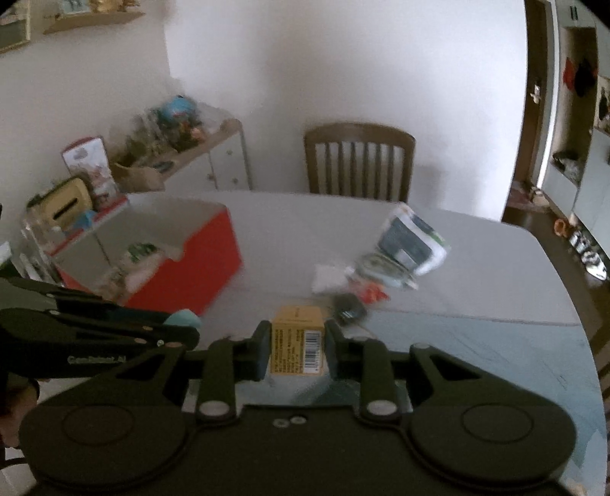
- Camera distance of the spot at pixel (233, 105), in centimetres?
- Looks like 113.2 centimetres.
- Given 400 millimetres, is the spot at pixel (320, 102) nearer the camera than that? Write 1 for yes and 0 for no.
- 0
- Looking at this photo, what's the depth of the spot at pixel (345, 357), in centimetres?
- About 9.8 centimetres from the camera.
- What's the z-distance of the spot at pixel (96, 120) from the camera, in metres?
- 0.749 metres or so.
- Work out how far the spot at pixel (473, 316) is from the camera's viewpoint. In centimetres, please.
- About 32.5 centimetres from the camera.
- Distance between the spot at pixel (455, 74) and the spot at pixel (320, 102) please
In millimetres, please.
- Around 579 millimetres, point to point.
